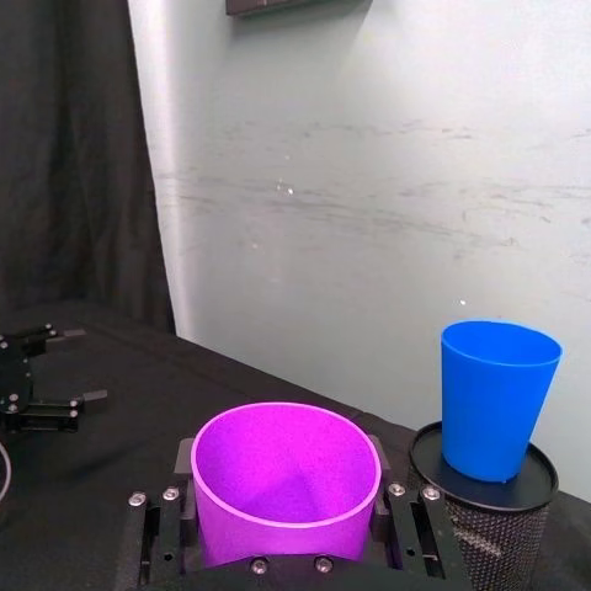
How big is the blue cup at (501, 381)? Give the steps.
Actual size ≈ 9.4 cm
Edges: (501, 323), (501, 480)
Size in pixels = 480 - 323 = 157 px
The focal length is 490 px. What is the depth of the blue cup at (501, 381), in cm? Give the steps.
Depth = focal length * actual size / size in pixels = 490 * 9.4 / 157 = 29.3 cm
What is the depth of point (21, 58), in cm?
79.3
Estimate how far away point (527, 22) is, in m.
0.57
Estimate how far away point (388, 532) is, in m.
0.14
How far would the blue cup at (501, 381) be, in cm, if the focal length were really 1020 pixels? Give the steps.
Depth = focal length * actual size / size in pixels = 1020 * 9.4 / 157 = 61.1 cm
